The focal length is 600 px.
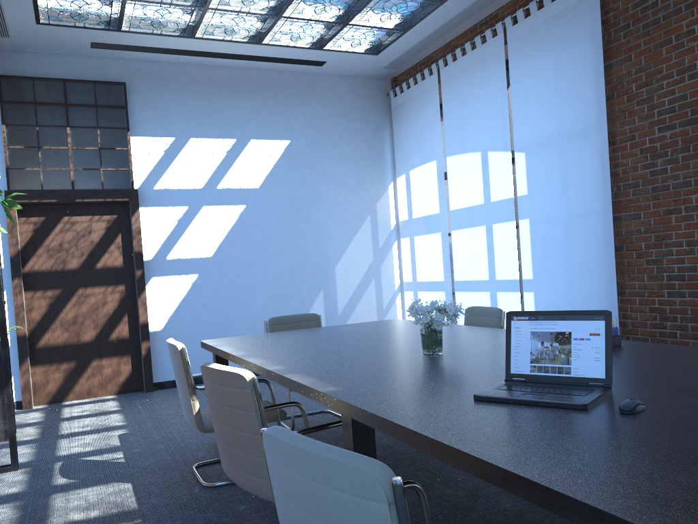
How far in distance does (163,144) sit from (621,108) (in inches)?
203

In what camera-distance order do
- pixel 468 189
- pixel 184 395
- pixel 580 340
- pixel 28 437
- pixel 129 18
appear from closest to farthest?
pixel 580 340
pixel 184 395
pixel 28 437
pixel 129 18
pixel 468 189

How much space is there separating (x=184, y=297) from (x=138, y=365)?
3.23 ft

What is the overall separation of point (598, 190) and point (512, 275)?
4.71 feet

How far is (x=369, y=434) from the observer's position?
2429mm

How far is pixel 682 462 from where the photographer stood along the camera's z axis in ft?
4.46

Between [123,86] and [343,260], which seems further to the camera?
[343,260]

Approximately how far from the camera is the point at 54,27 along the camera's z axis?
6233 millimetres

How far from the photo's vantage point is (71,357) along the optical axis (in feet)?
23.1

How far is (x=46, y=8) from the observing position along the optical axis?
19.1 feet

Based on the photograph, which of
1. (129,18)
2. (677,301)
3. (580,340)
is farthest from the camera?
(129,18)

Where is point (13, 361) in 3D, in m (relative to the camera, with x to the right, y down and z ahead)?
(-3.74, 0.84, 6.75)

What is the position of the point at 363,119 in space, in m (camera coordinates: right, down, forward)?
(0.21, -2.35, 8.54)

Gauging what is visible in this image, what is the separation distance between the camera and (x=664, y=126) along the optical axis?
15.8 feet

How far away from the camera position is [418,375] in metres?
2.65

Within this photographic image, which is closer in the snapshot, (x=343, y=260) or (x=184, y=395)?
(x=184, y=395)

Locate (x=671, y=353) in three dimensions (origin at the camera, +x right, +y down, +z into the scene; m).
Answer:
(1.47, 0.31, 2.75)

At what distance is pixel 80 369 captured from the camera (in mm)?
7078

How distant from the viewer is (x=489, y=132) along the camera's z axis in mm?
6670

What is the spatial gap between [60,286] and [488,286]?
4.94m

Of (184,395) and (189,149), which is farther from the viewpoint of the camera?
(189,149)

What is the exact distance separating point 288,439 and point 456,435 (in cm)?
54

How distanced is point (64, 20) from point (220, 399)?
526 cm
